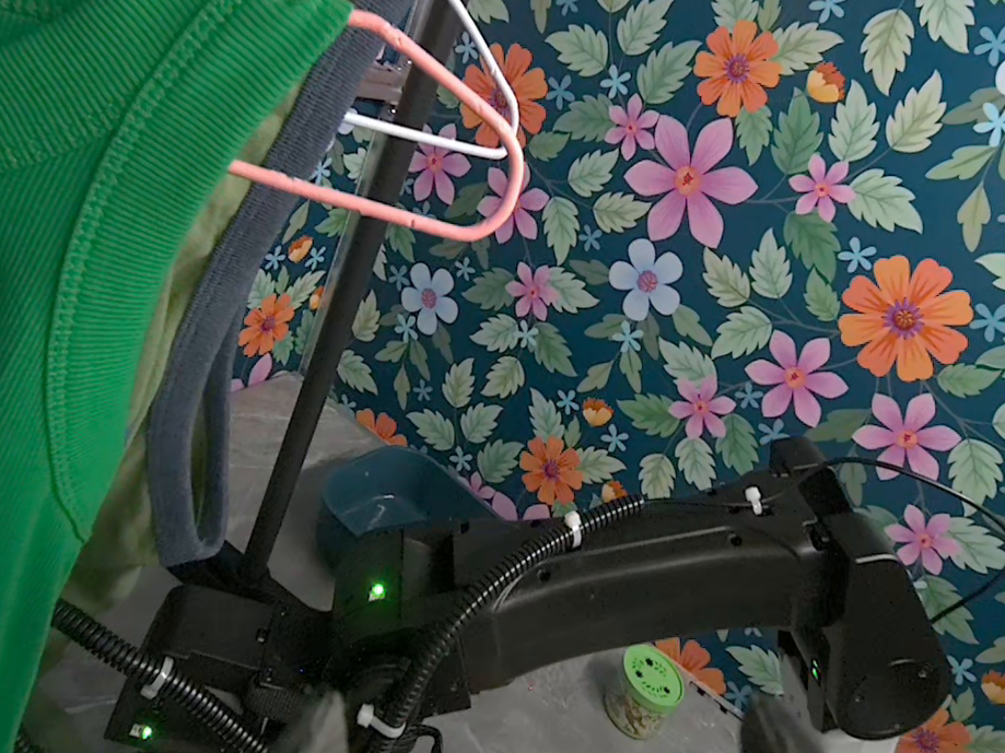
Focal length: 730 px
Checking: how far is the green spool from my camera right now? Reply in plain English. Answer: In this image, the depth of the green spool is roughly 73.6 centimeters.
